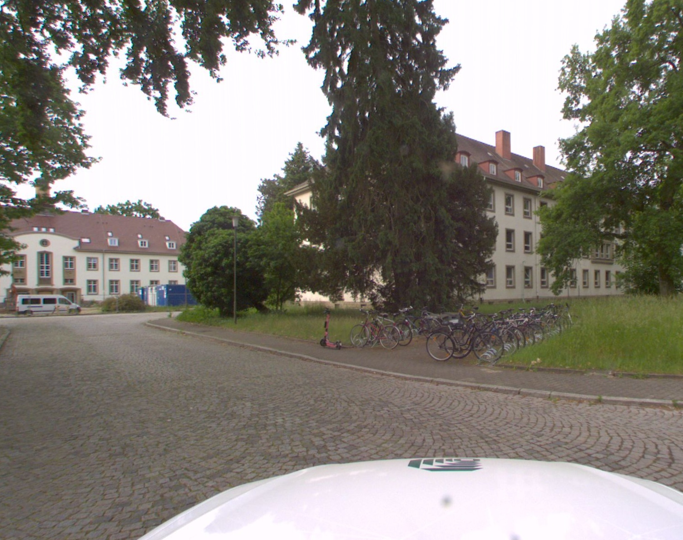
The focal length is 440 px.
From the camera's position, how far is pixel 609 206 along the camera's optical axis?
2472cm

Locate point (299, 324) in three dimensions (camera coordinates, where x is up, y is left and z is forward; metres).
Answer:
(-2.17, 1.50, 18.36)

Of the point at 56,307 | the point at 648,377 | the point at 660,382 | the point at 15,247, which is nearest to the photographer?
the point at 660,382

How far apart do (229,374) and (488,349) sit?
565 cm

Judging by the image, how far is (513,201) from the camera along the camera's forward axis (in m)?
40.9

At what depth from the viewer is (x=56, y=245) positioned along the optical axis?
3247 inches

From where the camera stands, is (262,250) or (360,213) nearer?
(360,213)

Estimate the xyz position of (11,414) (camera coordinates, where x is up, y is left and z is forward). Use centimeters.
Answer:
(-207, 455, 742)

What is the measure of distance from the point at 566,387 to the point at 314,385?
432 centimetres

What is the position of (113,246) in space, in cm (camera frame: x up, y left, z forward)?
(373, 3768, 8713)

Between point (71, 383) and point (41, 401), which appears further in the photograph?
point (71, 383)

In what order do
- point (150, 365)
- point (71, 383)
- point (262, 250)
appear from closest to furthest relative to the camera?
point (71, 383) → point (150, 365) → point (262, 250)

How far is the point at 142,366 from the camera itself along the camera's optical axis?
11810 mm

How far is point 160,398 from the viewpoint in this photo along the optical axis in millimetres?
7702

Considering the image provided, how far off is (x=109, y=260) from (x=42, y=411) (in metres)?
85.3

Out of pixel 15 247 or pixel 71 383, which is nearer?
pixel 71 383

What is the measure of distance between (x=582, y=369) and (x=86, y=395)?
8.89 metres

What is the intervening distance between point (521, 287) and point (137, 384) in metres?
38.4

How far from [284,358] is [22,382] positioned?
17.2 feet

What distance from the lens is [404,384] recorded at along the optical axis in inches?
317

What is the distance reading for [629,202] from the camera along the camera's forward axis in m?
29.0

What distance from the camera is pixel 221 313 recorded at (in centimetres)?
2896

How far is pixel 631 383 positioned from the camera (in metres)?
6.52
